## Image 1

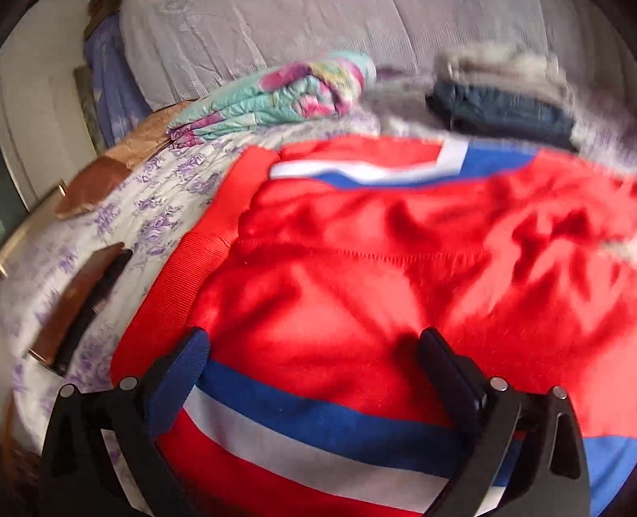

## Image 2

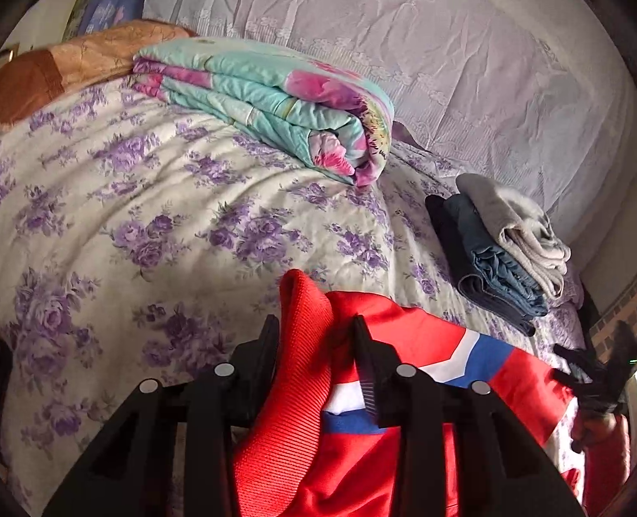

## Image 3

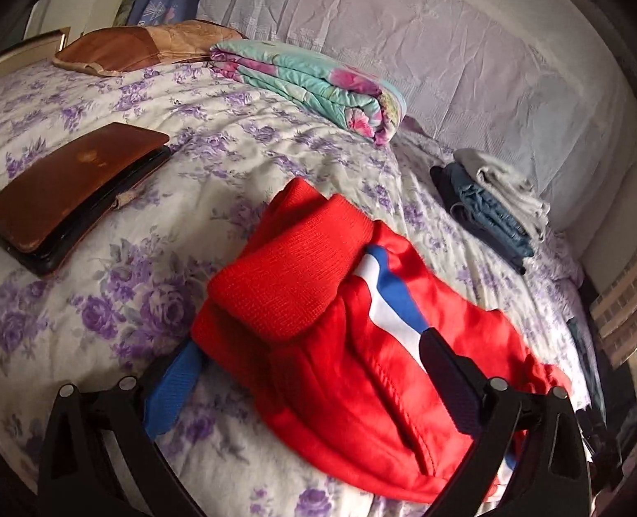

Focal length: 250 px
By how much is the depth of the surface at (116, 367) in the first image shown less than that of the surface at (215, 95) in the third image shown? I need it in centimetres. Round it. 20 centimetres
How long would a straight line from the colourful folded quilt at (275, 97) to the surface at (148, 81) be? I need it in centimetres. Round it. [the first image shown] 78 centimetres
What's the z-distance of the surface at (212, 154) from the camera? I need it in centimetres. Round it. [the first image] 37 centimetres
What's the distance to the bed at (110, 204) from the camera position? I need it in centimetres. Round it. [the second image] 13 centimetres
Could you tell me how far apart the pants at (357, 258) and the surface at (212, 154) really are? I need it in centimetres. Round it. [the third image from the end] 35 centimetres
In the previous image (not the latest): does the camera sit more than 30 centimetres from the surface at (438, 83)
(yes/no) yes
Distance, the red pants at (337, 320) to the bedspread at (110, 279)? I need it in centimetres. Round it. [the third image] 10 centimetres
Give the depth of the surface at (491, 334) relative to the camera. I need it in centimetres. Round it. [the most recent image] 19 centimetres
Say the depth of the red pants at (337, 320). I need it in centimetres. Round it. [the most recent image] 9 centimetres
